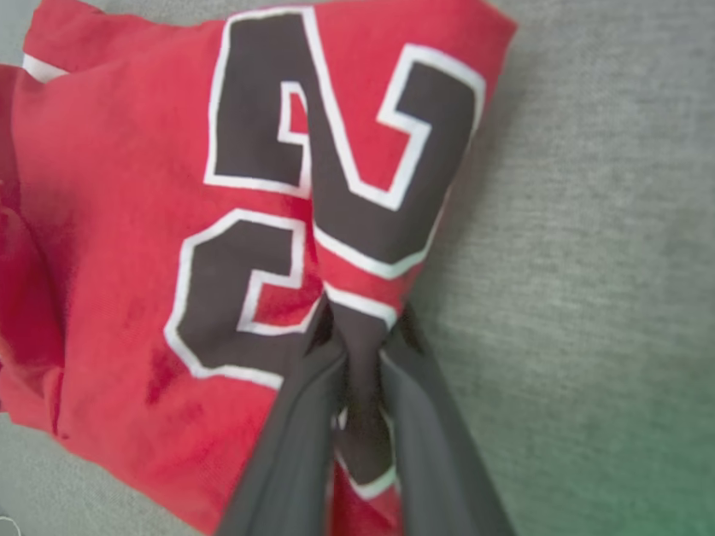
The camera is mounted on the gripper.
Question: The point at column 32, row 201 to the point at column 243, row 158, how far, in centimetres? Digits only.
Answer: 9.6

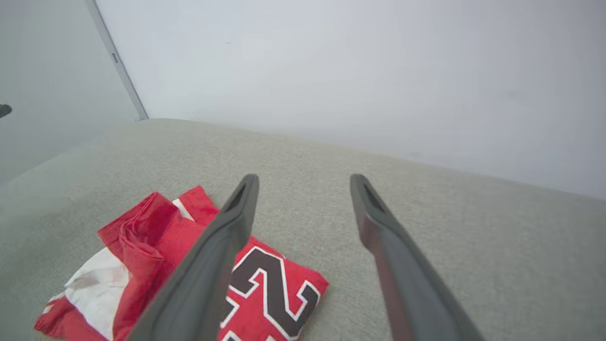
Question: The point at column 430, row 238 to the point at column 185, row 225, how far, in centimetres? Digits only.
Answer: 26.0

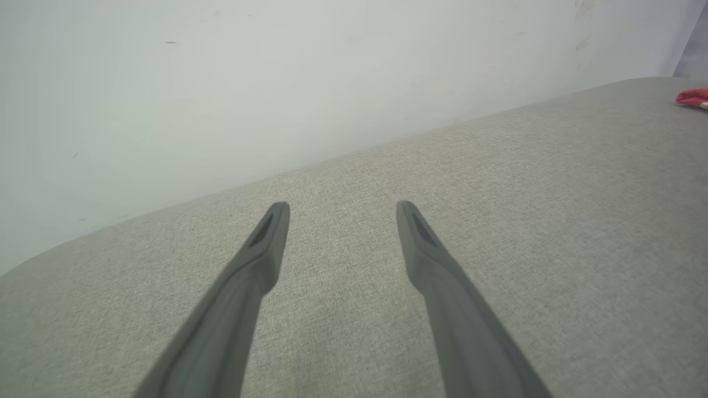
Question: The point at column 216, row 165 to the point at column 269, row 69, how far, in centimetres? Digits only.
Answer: 18.9

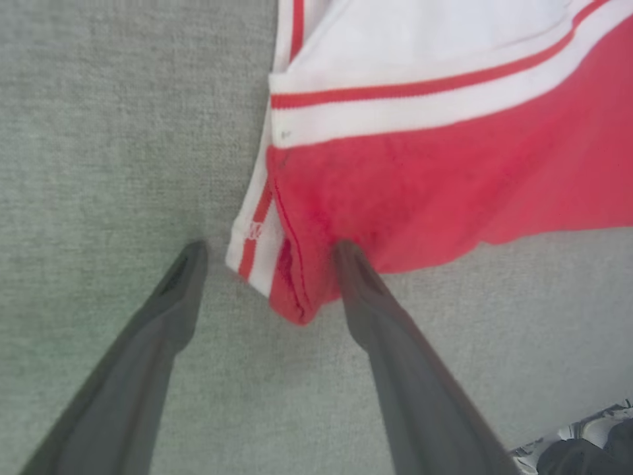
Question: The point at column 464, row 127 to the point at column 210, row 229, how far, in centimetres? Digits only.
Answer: 9.6

